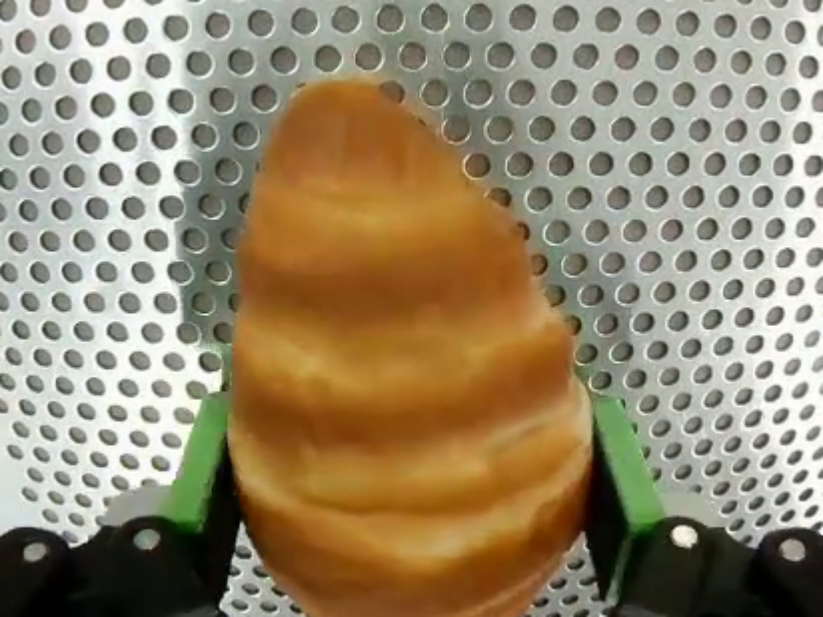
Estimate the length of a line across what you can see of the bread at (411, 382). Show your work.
True span ≈ 6.0 cm
Edge pixels: (233, 375), (584, 389)
Span in the image = √((584 - 233)² + (389 - 375)²) = 351 px
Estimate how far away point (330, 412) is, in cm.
10.8
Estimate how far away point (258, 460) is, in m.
0.11
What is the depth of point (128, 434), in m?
0.16
